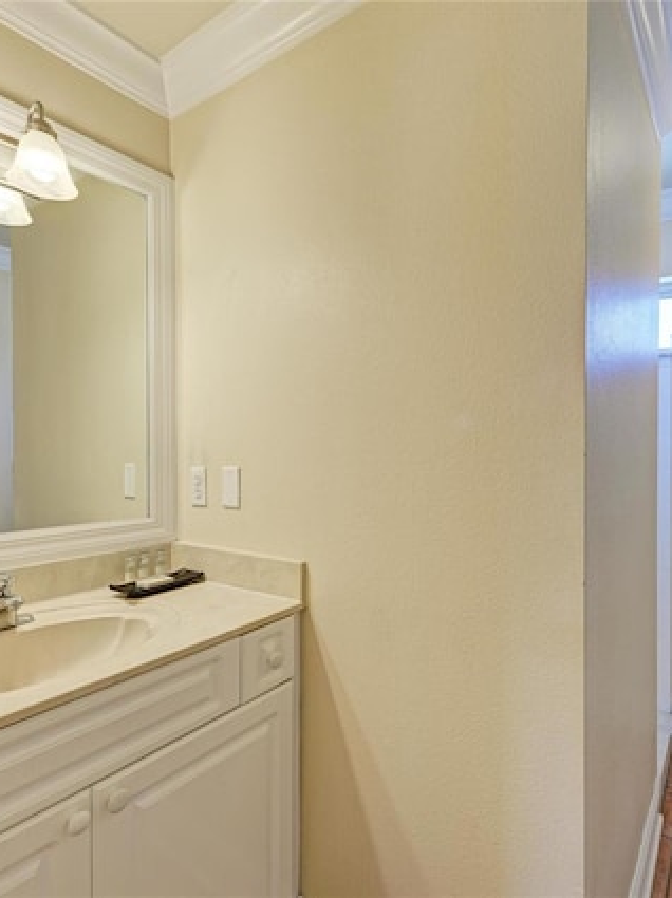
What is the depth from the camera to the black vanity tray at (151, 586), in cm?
141.3
